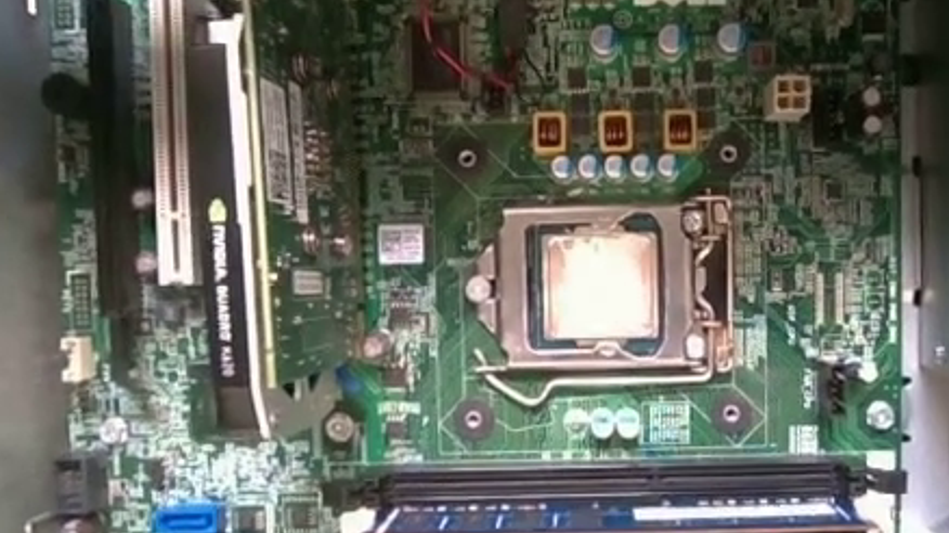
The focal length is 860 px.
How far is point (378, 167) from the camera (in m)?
0.247
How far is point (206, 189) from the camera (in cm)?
17.8
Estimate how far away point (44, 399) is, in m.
0.243
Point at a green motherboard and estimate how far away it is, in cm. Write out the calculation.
Pixel: (655, 135)
Edge pixels: (63, 265), (897, 251)
Size in pixels = √((897 − 63)² + (265 − 251)²) = 834 px
True size ≈ 24.3 cm
Distance from the camera = focal length × true size ÷ size in pixels = 860 × 24.3 ÷ 834 = 25.1 cm
